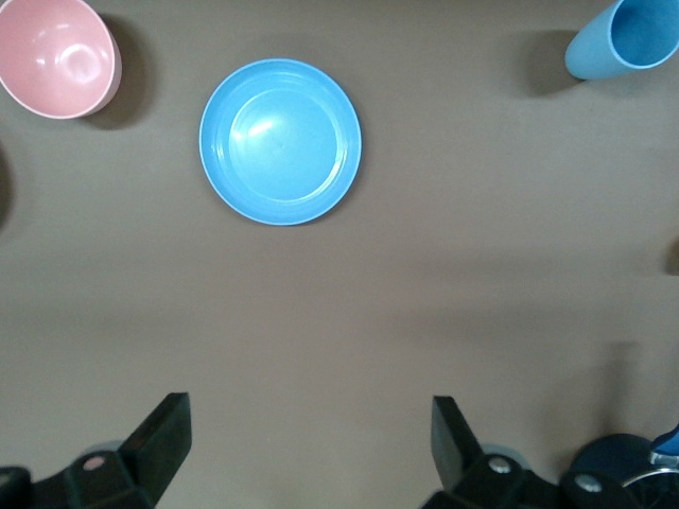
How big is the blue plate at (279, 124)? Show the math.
Real span ≈ 19.8 cm
Opposite edges: (280, 59), (280, 224)
Apparent span = 224 - 59 = 165 px
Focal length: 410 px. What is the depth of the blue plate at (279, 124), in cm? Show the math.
Distance from the camera = focal length * real span / apparent span = 410 * 19.8 / 165 = 49.2 cm
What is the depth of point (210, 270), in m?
0.555
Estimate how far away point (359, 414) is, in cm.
59.9
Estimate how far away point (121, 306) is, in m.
0.564
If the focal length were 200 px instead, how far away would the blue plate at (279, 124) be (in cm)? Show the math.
Distance from the camera = focal length * real span / apparent span = 200 * 19.8 / 165 = 24.0 cm
